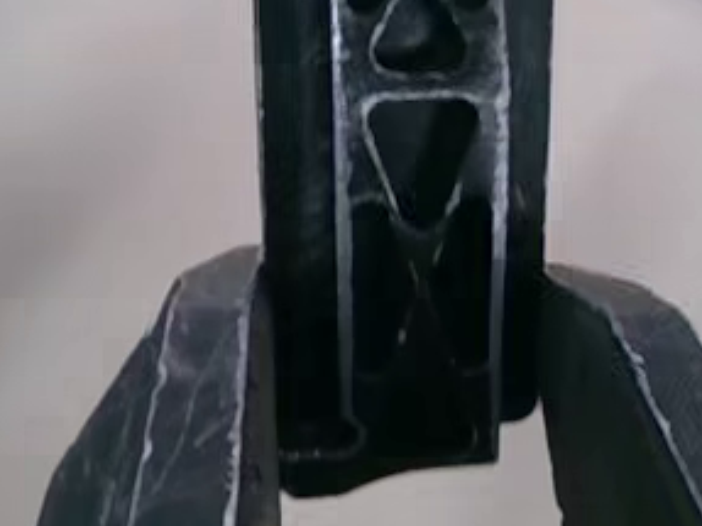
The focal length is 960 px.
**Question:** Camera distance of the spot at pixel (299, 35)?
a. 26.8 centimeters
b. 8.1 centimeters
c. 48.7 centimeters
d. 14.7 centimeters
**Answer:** b.

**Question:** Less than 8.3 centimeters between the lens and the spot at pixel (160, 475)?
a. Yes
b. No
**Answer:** a.

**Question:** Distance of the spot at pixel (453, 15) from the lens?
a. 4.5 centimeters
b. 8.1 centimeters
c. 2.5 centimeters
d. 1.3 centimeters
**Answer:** b.

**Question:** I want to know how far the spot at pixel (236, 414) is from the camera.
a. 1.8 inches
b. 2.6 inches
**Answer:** b.

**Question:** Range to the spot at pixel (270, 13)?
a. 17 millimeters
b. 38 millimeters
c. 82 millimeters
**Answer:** c.

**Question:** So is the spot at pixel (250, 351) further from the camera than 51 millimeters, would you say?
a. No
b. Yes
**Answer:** b.

